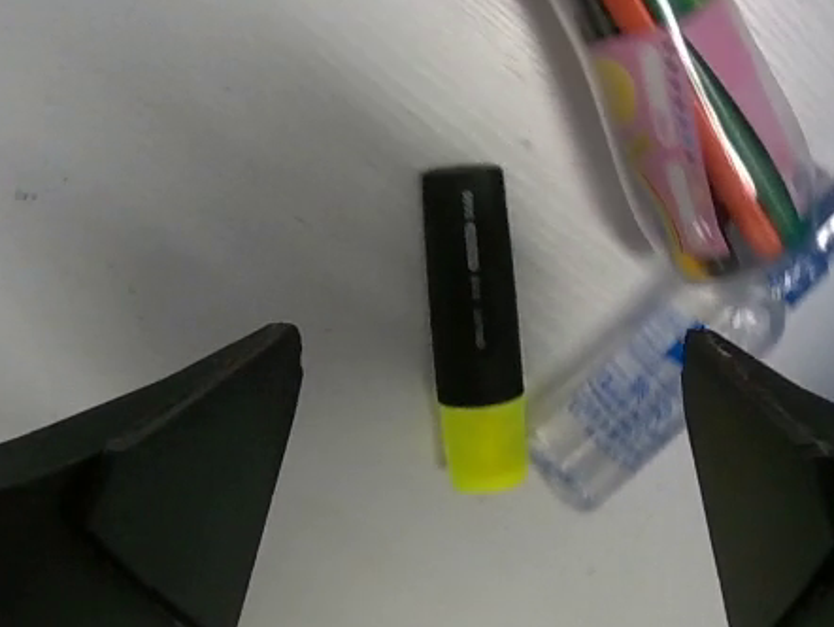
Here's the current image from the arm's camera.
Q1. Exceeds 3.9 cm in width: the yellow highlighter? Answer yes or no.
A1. No

